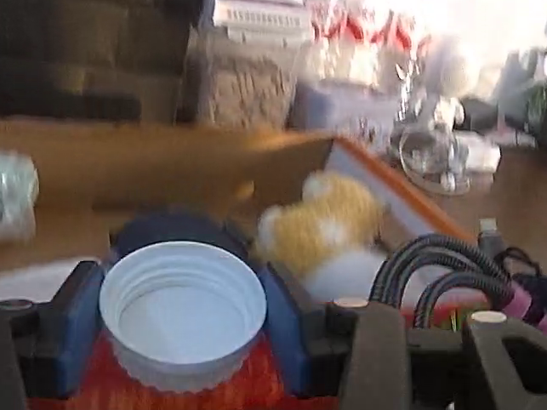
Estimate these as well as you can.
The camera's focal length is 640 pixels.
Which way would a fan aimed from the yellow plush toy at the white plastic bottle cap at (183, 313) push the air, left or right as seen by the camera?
left

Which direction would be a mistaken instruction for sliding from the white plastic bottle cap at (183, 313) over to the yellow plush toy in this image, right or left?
left

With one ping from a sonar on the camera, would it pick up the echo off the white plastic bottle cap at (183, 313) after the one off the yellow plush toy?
no

